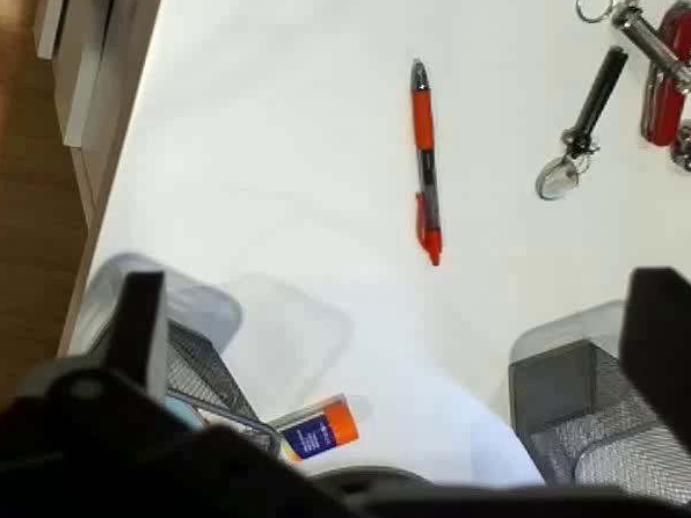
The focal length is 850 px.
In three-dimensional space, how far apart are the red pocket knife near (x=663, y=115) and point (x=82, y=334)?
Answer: 40.0cm
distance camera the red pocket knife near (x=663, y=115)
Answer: 57.9cm
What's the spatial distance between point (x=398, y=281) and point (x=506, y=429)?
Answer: 17.4cm
